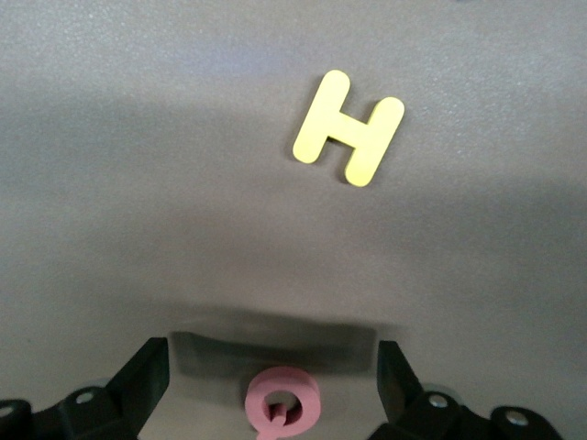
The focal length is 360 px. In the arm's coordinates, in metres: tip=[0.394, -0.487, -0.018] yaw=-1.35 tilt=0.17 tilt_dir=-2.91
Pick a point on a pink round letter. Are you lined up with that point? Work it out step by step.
Pink round letter: pixel (284, 403)
Where the gripper would land: (274, 358)
Offset right in the image ≈ 0.005 m
Offset up in the image ≈ -0.018 m
Image right, in the arm's axes = (cos(yaw), sin(yaw)) = (cos(-1.35), sin(-1.35)) = (0.219, -0.976)
Image up, in the arm's axes = (-sin(yaw), cos(yaw)) = (0.976, 0.219)
Move = offset right × image right + offset up × image up = 0.005 × (0.219, -0.976) + (-0.018) × (0.976, 0.219) = (-0.016, -0.009) m
New position = tip + move = (0.394, -0.487) + (-0.016, -0.009) = (0.378, -0.496) m
Distance to move = √((-0.016)² + (-0.009)²) = 0.018 m
Lined up (within 0.02 m)? 0.018 < 0.02, so yes
